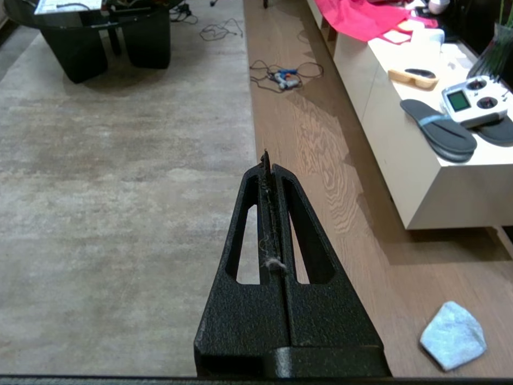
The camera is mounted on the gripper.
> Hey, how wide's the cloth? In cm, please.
16.5 cm
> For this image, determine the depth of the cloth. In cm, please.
98.8 cm
